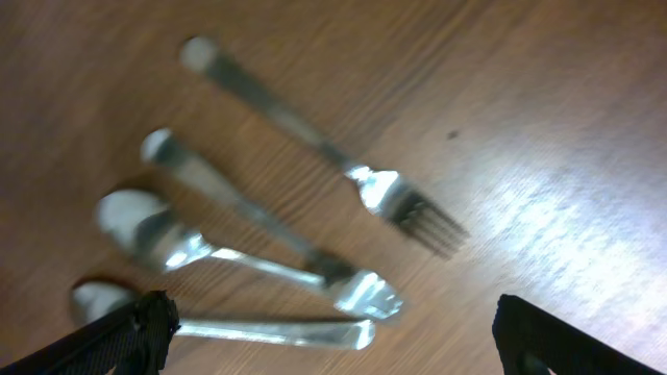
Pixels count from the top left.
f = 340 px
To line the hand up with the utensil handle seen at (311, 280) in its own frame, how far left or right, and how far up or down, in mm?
13 millimeters to the left / 72 millimeters down.

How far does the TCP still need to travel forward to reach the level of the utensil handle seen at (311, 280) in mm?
Around 98 millimeters.

